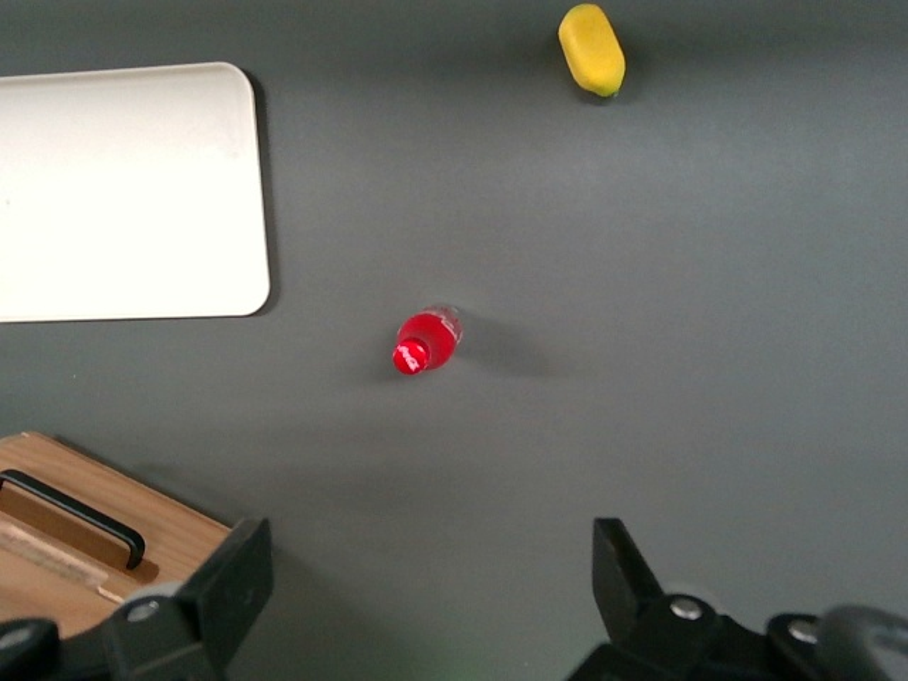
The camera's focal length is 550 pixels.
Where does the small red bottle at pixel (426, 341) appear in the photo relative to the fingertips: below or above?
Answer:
above
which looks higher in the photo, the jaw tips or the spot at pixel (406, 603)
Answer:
the jaw tips
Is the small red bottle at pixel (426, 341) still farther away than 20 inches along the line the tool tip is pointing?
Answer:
no
